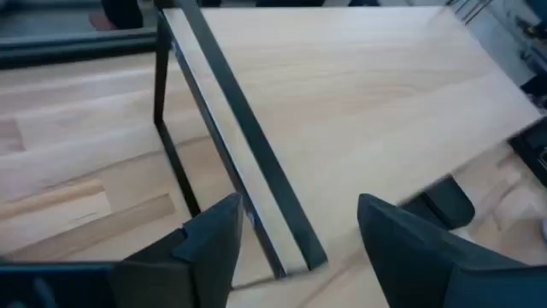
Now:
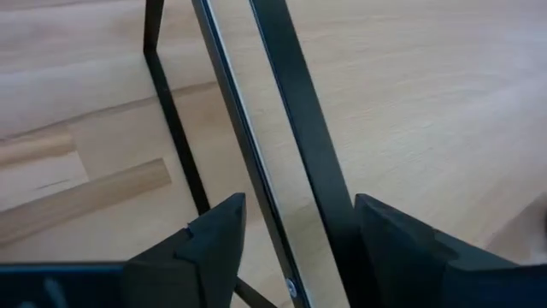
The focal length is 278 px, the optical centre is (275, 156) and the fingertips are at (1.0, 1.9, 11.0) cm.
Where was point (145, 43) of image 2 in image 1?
[155, 115]
